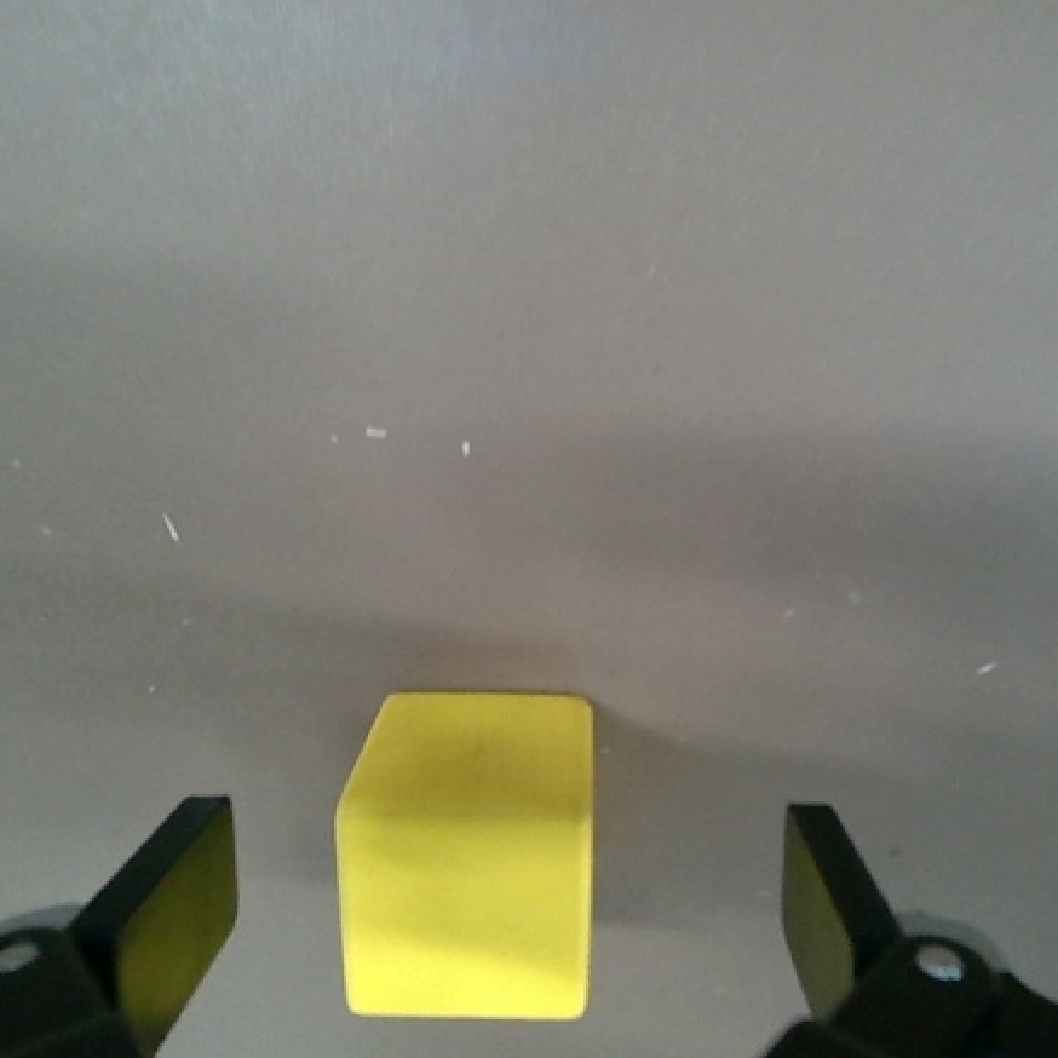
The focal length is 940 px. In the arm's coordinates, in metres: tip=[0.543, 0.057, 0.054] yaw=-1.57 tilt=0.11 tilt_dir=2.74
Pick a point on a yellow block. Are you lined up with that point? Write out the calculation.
Yellow block: pixel (468, 797)
Going straight down, the gripper lands at: (531, 744)
Error right in the image: about -0.011 m
Error up in the image: about -0.004 m
Image right, in the arm's axes = (cos(yaw), sin(yaw)) = (cos(-1.57), sin(-1.57)) = (0.001, -1.000)
Image up, in the arm's axes = (-sin(yaw), cos(yaw)) = (1.000, 0.001)
Move = error right * image right + error up * image up = -0.011 * (0.001, -1.000) + (-0.004) * (1.000, 0.001) = (-0.004, 0.011) m
New position = tip + move = (0.543, 0.057) + (-0.004, 0.011) = (0.539, 0.068) m
Distance to move = sqrt((-0.004)^2 + 0.011^2) = 0.012 m
Lined up (within 0.02 m)? 0.012 < 0.02, so yes
